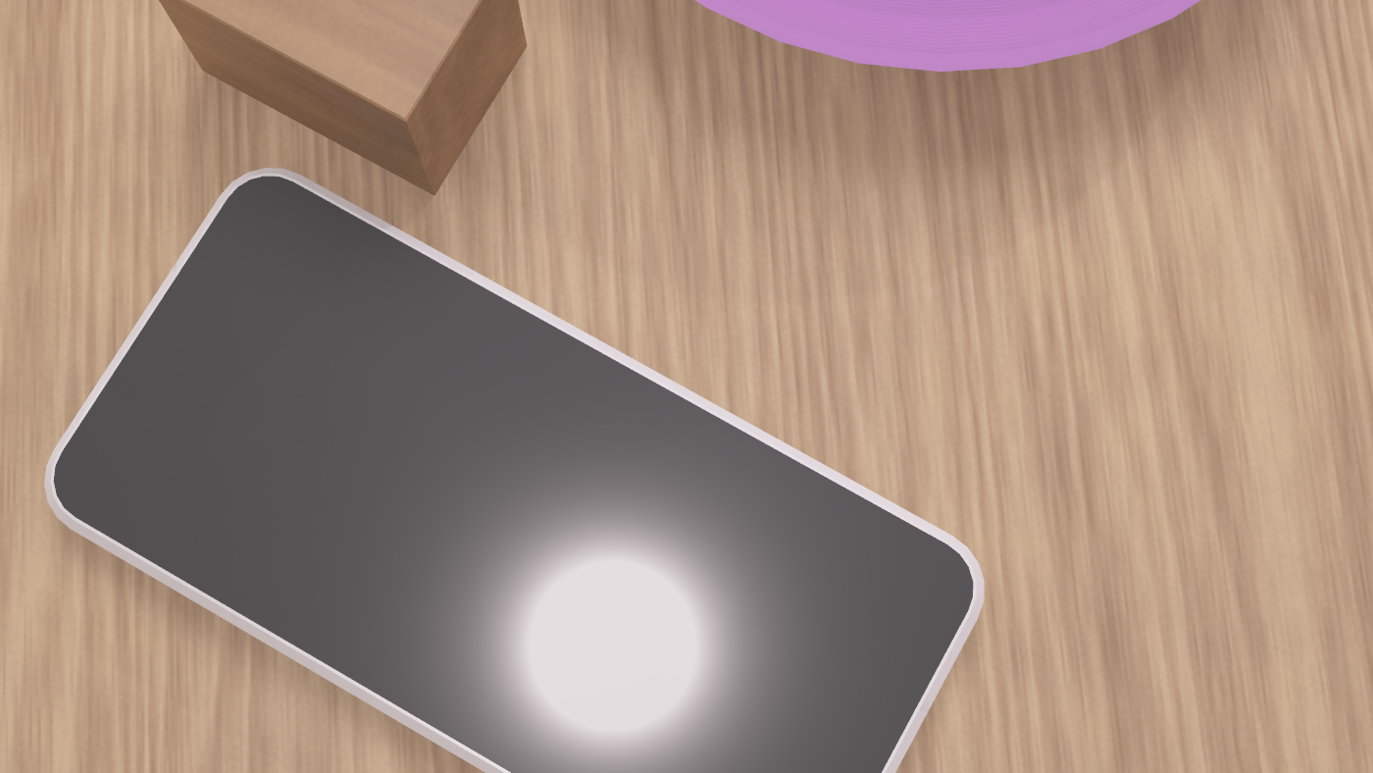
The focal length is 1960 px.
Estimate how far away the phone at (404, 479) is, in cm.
31.8
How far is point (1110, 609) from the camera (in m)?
0.320
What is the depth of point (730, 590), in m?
0.312
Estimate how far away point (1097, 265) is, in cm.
33.3
